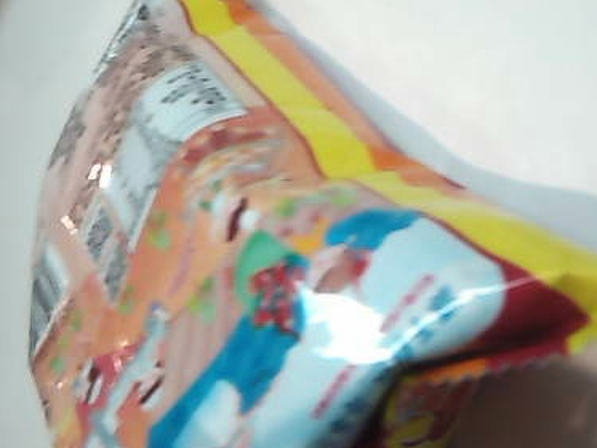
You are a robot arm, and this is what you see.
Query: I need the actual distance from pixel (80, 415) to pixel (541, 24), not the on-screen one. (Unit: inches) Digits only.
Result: 4.9
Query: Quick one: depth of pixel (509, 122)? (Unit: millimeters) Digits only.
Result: 146
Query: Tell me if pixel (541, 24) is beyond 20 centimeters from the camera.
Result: No
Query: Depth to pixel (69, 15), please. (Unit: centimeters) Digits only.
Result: 38.4
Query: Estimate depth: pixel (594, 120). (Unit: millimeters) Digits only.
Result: 131
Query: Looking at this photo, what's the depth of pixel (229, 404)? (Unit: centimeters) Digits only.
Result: 11.8
